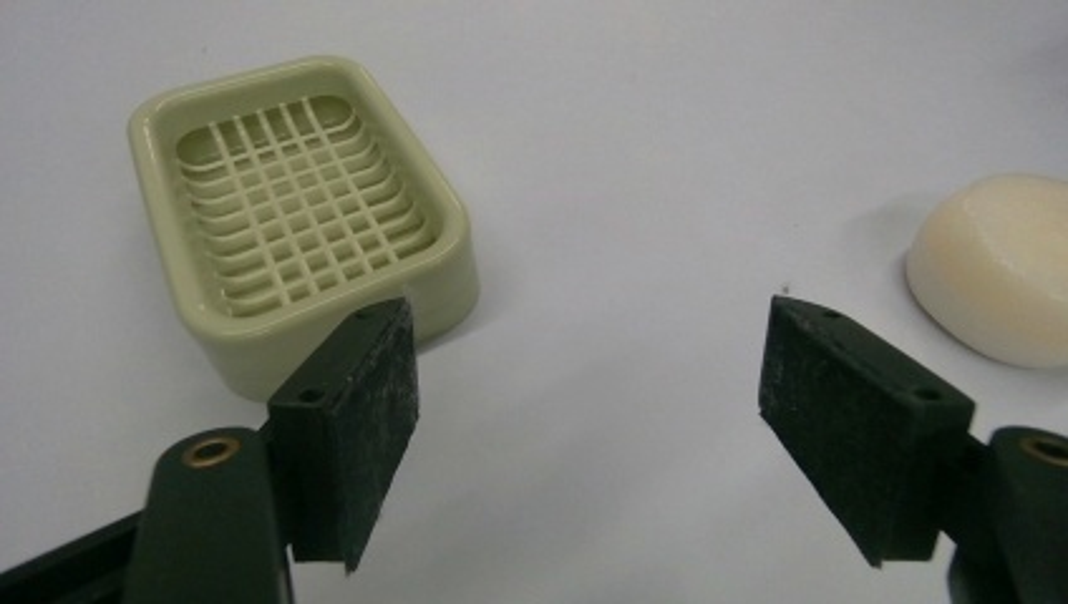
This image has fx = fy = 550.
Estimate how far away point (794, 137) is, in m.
0.25
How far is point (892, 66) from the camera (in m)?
0.30
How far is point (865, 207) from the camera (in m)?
0.23
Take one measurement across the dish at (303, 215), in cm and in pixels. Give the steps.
True size: about 8.4 cm
Edge pixels: (163, 264), (436, 167)
Size in pixels = sqrt((436 - 163)^2 + (264 - 167)^2) = 290 px
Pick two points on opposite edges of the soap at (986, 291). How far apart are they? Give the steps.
True size: about 6.1 cm
Edge pixels: (986, 179), (986, 356)
Size in pixels = 356 - 179 = 177 px
